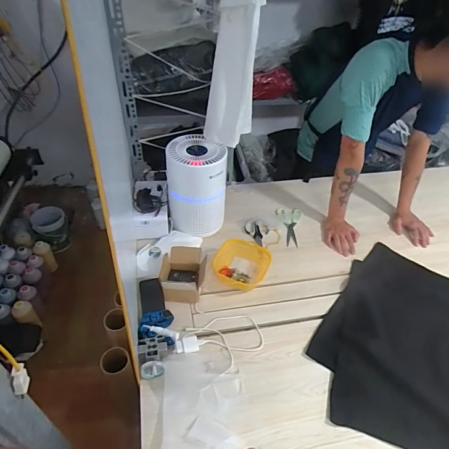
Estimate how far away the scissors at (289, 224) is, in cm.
124.4
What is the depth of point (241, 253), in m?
1.045
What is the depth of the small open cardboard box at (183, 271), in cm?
100.8
